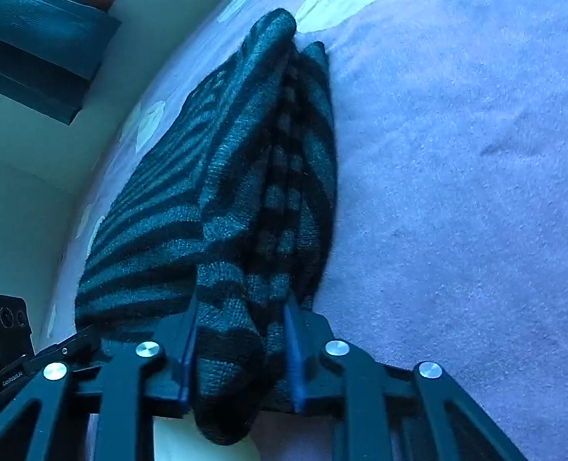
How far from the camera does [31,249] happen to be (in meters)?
0.959

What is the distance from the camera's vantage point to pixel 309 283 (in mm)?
118

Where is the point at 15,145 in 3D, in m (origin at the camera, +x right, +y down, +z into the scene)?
(-1.078, -0.341, 0.875)

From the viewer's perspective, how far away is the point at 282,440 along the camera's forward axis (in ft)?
0.316

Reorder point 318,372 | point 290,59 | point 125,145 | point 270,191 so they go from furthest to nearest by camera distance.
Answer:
1. point 125,145
2. point 290,59
3. point 270,191
4. point 318,372

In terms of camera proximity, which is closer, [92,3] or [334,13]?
[334,13]

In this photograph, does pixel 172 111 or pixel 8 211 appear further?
pixel 8 211

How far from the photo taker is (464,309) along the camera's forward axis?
0.077 metres

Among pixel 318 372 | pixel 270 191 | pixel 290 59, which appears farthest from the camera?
pixel 290 59

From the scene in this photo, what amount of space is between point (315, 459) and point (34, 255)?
4.400 feet

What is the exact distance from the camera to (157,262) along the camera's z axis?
123mm

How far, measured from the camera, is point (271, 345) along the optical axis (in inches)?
3.73

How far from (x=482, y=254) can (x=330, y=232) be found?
0.061 metres

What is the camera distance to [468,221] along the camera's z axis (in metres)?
0.085

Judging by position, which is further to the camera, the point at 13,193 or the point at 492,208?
the point at 13,193

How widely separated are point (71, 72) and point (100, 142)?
34.9cm

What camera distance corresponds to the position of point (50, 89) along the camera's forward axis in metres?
0.578

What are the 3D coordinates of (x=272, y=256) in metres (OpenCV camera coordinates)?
(-0.004, 0.009, 0.114)

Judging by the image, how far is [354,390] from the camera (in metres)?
0.065

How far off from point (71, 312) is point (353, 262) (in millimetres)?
664

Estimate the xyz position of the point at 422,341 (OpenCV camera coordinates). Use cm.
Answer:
(4.2, 3.3, 8.2)

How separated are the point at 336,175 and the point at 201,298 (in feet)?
0.254

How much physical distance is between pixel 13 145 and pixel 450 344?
1436mm
